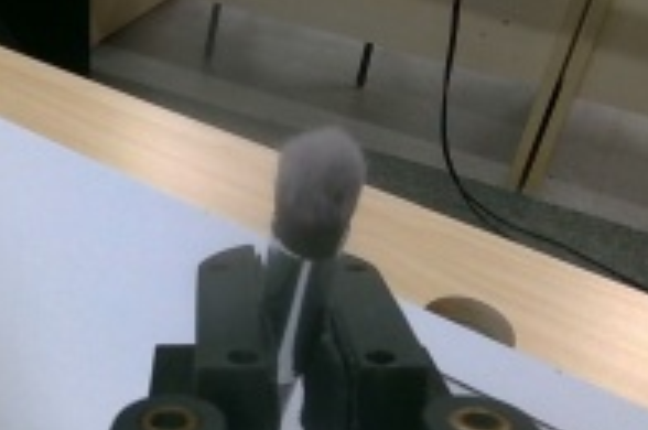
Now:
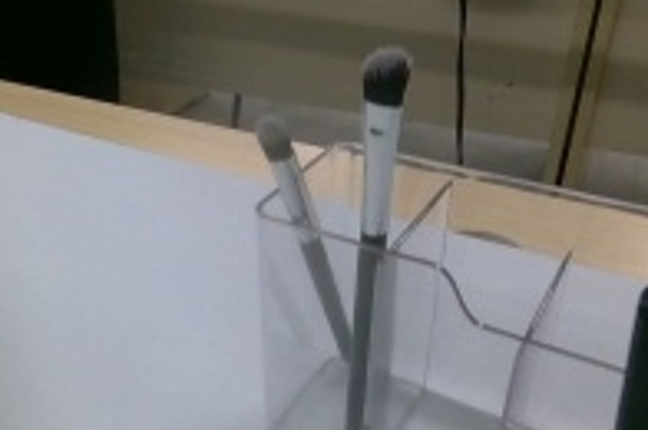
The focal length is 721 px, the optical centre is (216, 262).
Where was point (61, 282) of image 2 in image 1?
[2, 361]
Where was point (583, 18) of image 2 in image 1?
out of view
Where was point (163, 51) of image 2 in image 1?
out of view
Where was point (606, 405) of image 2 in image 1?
out of view
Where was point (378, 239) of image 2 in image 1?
out of view
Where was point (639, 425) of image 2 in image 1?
on the gripper
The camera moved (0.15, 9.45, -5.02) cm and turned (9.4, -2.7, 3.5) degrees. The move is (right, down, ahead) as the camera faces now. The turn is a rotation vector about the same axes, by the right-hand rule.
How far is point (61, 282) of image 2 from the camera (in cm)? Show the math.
Match in image 1: (2, 361)
Lens distortion: small
With the camera's turn undone = (2, 361) rotated by (-9.4, 2.7, -3.5) degrees = (41, 496)
Shift in y = 496 - 282 = 214 px
Pixels from centre = 496 - 262 = 234 px
Depth = (focal length * move down - pixels from centre * move ahead) / shift = (721 * 9.45 - 234 * (-5.02)) / 214 = (6813.45 - (-1174.68)) / 214 = 7988.13 / 214 = 37.3 cm
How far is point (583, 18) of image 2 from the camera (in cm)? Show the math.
Match in image 1: out of view, so can't triangulate
Estimated depth ≈ 130.1 cm
